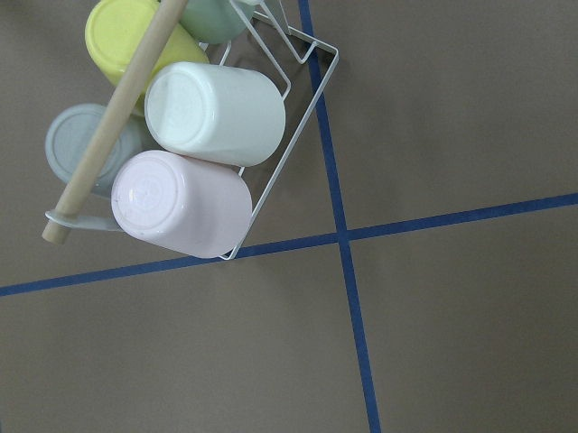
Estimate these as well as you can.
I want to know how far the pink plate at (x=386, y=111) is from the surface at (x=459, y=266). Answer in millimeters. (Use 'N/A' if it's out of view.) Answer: N/A
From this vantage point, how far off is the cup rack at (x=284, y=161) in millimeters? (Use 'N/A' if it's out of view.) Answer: 410 millimeters
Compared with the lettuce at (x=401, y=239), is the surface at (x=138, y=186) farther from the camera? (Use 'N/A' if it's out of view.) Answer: N/A
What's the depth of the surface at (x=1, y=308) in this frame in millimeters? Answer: 458 millimeters
